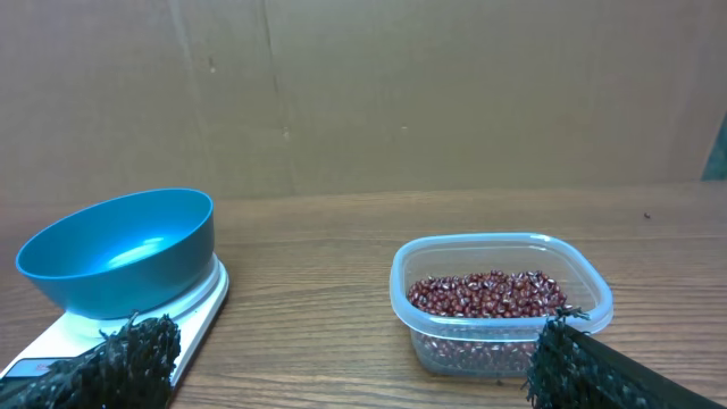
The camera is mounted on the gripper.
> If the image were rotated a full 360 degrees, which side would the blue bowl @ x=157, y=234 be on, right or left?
left
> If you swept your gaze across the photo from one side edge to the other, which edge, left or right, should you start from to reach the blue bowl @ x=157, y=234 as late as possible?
right
